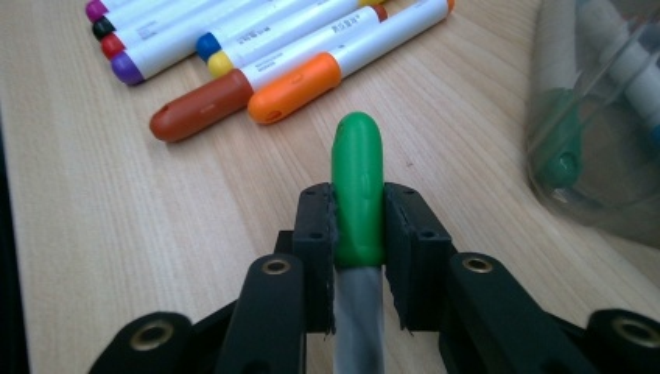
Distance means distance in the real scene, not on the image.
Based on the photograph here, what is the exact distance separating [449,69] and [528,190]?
76mm

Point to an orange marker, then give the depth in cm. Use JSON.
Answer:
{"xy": [296, 88], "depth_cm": 15.4}

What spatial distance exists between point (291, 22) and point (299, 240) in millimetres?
141

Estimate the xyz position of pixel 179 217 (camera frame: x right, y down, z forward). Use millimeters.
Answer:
(-62, 12, 139)

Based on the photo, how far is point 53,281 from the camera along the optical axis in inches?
4.98

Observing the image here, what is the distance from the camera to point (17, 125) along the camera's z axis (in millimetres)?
157

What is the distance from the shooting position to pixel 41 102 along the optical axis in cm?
16.4

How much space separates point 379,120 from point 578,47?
106 millimetres

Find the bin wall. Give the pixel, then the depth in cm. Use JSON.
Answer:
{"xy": [598, 117], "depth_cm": 10.6}

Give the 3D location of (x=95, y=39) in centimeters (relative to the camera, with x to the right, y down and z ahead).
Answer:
(-12.8, -8.1, 18.4)

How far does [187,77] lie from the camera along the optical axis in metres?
0.174

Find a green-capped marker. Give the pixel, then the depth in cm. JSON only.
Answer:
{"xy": [358, 194], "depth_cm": 9.5}

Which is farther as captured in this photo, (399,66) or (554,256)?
(399,66)

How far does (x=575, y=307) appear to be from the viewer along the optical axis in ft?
0.416

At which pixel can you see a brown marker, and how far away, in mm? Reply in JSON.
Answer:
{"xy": [203, 106], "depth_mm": 148}

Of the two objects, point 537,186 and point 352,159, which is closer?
point 352,159

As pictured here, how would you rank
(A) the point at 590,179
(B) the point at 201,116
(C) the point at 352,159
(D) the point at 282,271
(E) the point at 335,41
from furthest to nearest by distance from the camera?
1. (E) the point at 335,41
2. (B) the point at 201,116
3. (A) the point at 590,179
4. (C) the point at 352,159
5. (D) the point at 282,271

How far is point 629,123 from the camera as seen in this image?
0.098 meters

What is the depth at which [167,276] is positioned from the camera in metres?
0.129

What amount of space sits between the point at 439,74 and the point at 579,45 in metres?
0.068

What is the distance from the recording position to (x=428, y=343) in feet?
0.393
